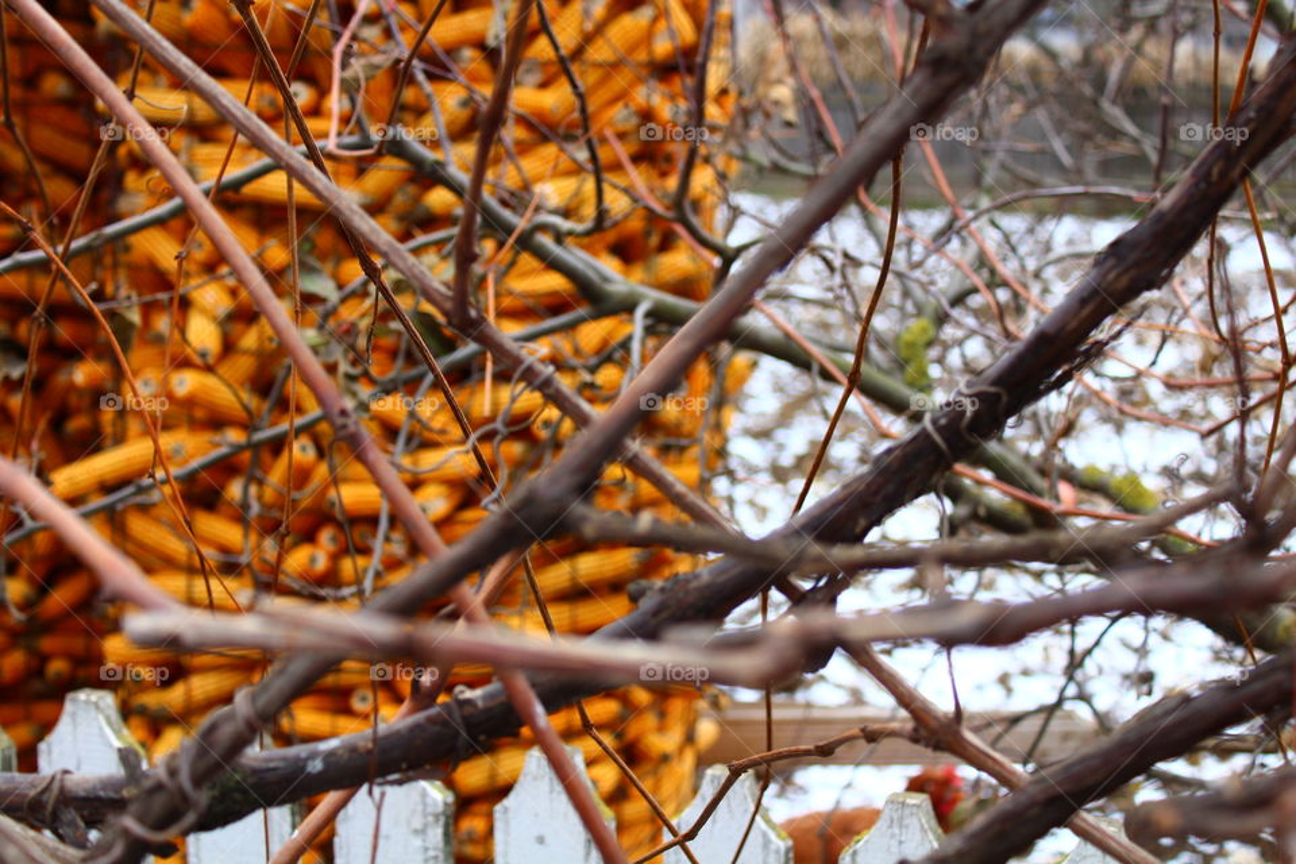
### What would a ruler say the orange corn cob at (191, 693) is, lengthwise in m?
About 0.18 meters.

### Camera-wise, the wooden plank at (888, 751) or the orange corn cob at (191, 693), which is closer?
The orange corn cob, by the look of it.

